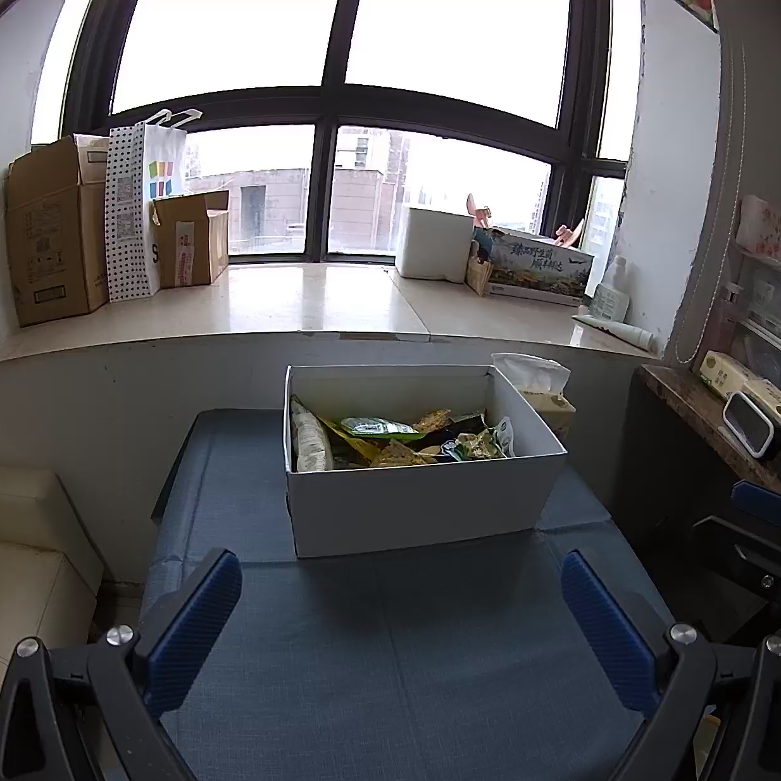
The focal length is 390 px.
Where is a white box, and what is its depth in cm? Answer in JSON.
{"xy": [356, 509], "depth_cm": 36.1}
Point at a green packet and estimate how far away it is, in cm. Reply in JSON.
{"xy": [359, 426], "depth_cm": 42.3}
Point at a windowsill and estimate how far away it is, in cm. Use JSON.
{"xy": [314, 298], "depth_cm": 69.2}
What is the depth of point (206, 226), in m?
0.665
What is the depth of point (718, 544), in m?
0.106
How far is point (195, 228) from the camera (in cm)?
65.9
